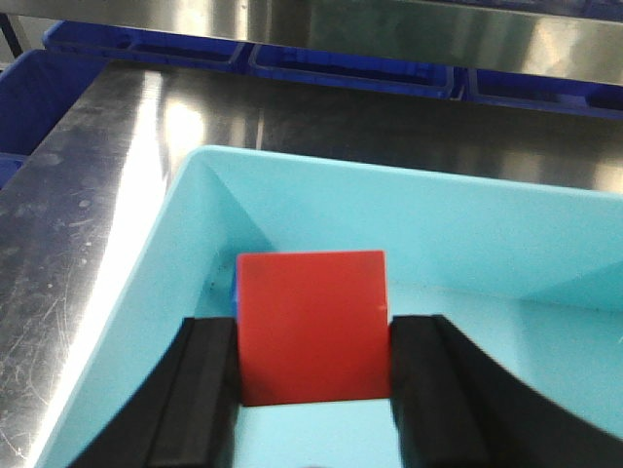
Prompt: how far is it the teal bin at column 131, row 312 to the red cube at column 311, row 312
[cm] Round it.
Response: 15 cm.

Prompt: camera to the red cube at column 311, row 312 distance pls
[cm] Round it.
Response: 11 cm.

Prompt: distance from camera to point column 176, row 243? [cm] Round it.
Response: 27 cm.

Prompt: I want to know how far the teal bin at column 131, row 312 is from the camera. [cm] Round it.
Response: 23 cm.

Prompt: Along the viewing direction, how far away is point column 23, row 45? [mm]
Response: 1282 mm.

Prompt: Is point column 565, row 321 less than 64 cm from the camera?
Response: Yes.

